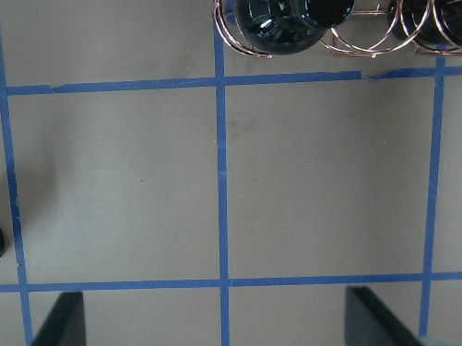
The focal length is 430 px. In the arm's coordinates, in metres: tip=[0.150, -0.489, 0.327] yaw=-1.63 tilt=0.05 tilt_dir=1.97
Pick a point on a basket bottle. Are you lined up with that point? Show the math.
Basket bottle: pixel (289, 2)
Spot straight below the gripper: (203, 158)
Error right in the image: about 0.050 m
Error up in the image: about 0.128 m
Image right, in the arm's axes = (cos(yaw), sin(yaw)) = (cos(-1.63), sin(-1.63)) = (-0.059, -0.998)
Image up, in the arm's axes = (-sin(yaw), cos(yaw)) = (0.998, -0.059)
Move = error right * image right + error up * image up = 0.050 * (-0.059, -0.998) + 0.128 * (0.998, -0.059) = (0.125, -0.057) m
New position = tip + move = (0.150, -0.489) + (0.125, -0.057) = (0.275, -0.546) m
Distance to move = sqrt(0.125^2 + (-0.057)^2) = 0.137 m
Lined up (within 0.02 m)? 0.137 >= 0.02, so no
